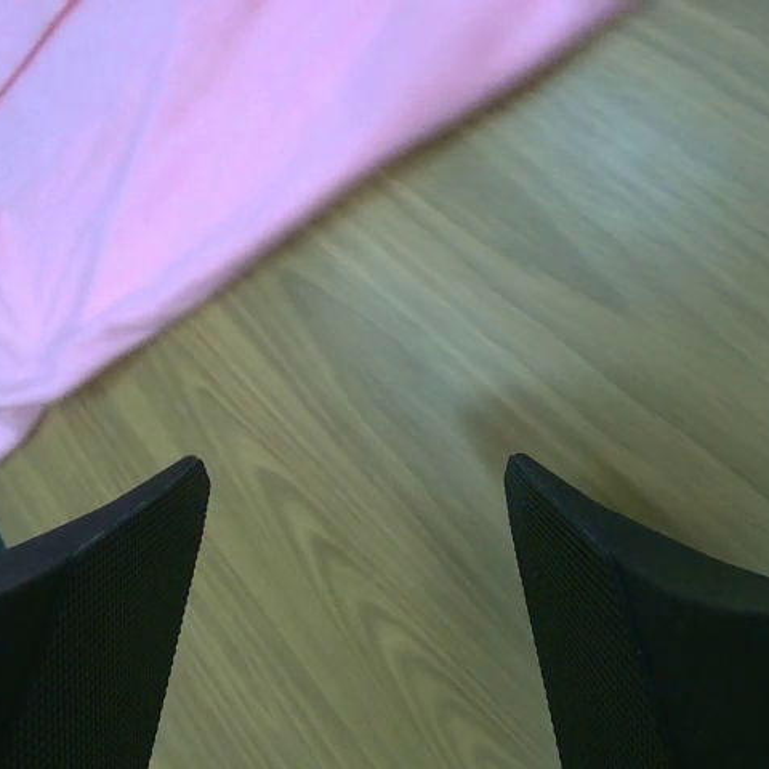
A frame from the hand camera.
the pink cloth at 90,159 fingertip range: 0.224 metres
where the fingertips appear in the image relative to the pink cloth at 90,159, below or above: below
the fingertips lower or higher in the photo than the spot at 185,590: higher
